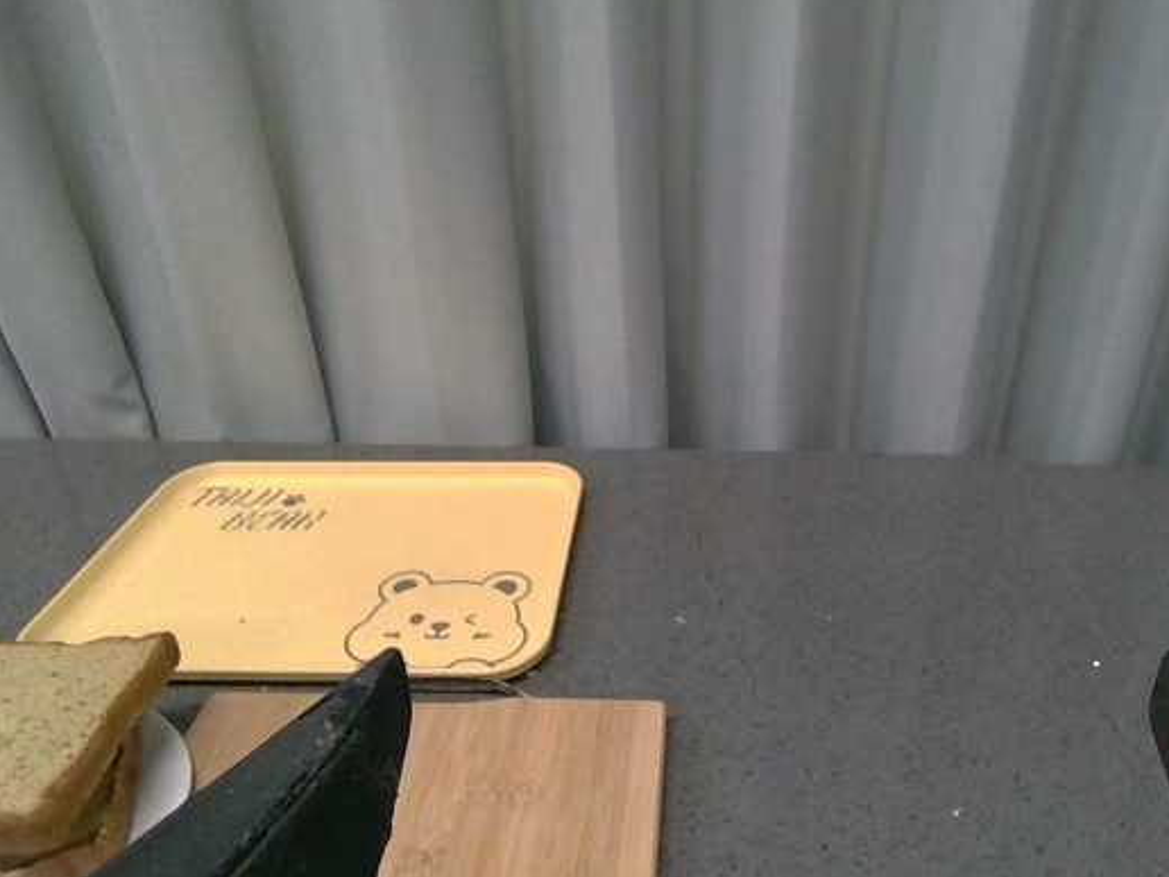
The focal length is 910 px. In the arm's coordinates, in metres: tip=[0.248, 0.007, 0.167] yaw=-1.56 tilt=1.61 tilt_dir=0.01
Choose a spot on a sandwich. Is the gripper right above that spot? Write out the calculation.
Sandwich: at (41, 744)
Going straight down, the gripper lands: below the image
Offset right in the image ≈ -0.273 m
Offset up in the image ≈ 0.186 m
Image right, in the arm's axes = (cos(yaw), sin(yaw)) = (cos(-1.56), sin(-1.56)) = (0.011, -1.000)
Image up, in the arm's axes = (-sin(yaw), cos(yaw)) = (1.000, 0.011)
Move = offset right × image right + offset up × image up = -0.273 × (0.011, -1.000) + 0.186 × (1.000, 0.011) = (0.183, 0.275) m
Goal = tip + move = (0.248, 0.007) + (0.183, 0.275) = (0.431, 0.282) m
Length of the move = √(0.183² + 0.275²) = 0.330 m
Lined up (within 0.02 m)? 0.330 ≥ 0.02, so no
